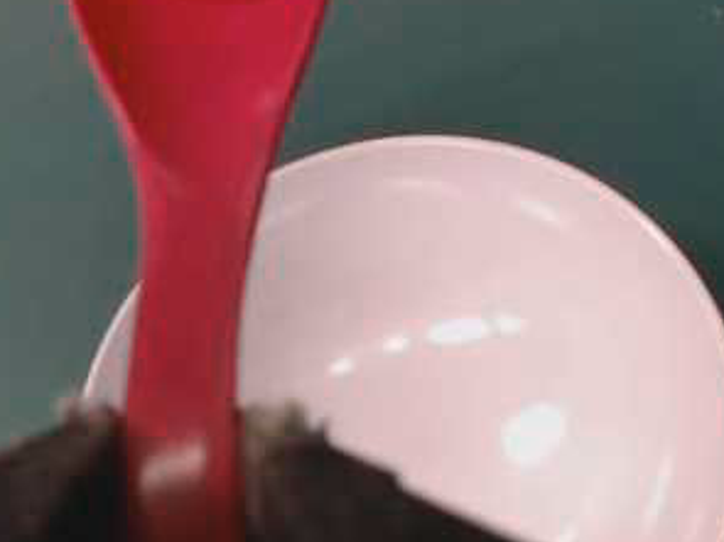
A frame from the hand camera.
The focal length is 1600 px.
From this vantage point, how far off is the magenta-pink spoon located at (x=185, y=236)? I need it in cm.
15.3
I'm wondering how far the magenta-pink spoon located at (x=185, y=236) is from the white bowl located at (x=526, y=361). I need it in cm.
26.0
Say the depth of the white bowl located at (x=526, y=361). I need it in cm.
40.6
Report the depth value at the spot at pixel (x=11, y=148). I need it in cm.
50.0
Find the distance between the spot at pixel (x=609, y=440) and the camera. I need it in cm.
39.0
So how far away from us is the spot at pixel (x=310, y=293) in this picture? I need it in cm.
41.0
What's the camera depth reading for the spot at pixel (x=79, y=231)? I need it in cm.
48.1
distance from camera to the spot at pixel (x=469, y=261)? I need it in cm.
40.2
